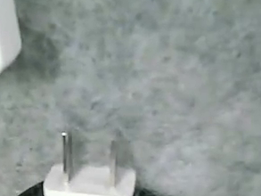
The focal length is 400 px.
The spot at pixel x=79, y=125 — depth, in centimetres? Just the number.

10.7

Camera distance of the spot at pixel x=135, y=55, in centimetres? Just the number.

10.0

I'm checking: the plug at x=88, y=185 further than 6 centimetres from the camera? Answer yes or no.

yes

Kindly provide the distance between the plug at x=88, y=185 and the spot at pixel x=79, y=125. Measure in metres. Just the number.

0.016

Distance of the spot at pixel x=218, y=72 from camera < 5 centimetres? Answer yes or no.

no

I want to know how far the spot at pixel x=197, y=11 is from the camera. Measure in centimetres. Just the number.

9.6

